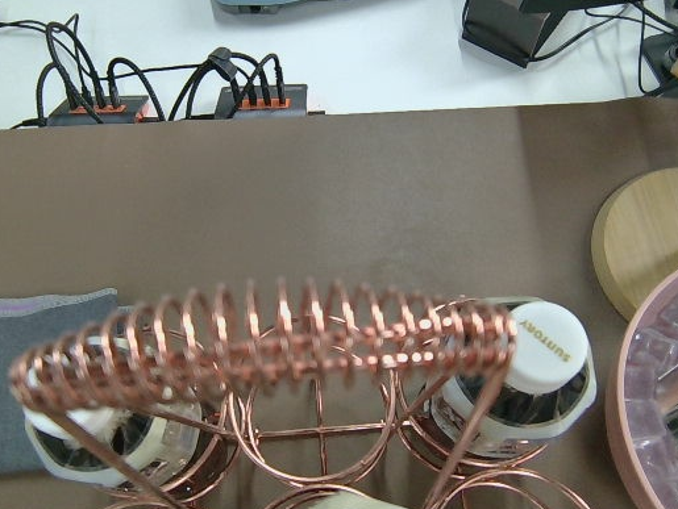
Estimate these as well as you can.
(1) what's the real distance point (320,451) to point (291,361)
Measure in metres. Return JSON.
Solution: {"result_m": 0.312}
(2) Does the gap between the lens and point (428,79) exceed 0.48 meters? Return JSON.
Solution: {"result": true}
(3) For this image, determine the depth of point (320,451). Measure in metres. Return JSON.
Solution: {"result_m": 0.403}
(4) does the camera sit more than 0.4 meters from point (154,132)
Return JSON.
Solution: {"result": true}
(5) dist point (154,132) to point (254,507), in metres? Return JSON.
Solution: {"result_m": 0.316}
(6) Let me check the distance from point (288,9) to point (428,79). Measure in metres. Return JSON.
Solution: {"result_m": 0.189}
